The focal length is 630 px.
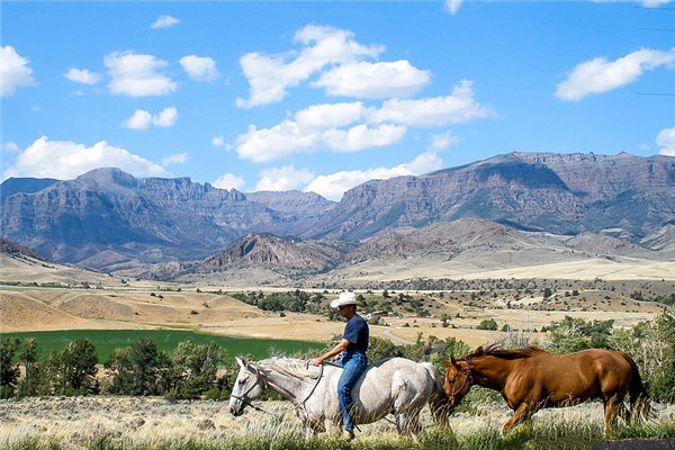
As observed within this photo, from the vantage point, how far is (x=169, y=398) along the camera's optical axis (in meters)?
54.9

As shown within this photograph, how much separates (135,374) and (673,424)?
5949 centimetres

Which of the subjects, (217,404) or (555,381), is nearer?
(555,381)

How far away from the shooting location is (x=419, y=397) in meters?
9.88

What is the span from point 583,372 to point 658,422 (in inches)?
53.3

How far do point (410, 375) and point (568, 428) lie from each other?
7.88 ft

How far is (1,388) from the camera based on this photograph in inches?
2231

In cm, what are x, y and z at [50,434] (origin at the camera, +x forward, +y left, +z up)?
(1089, 495, -361)

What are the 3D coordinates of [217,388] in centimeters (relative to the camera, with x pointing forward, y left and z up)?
(5903, 1118, -1528)

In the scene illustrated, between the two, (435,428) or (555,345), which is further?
(555,345)

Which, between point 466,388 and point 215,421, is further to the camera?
point 215,421

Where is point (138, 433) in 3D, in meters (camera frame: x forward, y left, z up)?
(11.14, 3.50, -3.68)

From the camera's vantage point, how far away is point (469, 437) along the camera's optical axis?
28.9 ft

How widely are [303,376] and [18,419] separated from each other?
3134 centimetres

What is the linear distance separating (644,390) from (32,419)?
112 feet

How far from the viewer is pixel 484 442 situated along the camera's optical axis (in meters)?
8.62

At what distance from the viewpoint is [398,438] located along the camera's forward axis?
9.36 m

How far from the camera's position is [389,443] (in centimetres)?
901

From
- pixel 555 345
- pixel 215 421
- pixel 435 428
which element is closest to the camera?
pixel 435 428

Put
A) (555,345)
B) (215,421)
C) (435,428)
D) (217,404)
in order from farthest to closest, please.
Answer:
(555,345)
(217,404)
(215,421)
(435,428)

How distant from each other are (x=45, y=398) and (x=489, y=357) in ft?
169

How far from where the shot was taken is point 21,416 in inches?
1494

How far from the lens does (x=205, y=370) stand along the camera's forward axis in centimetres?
6219
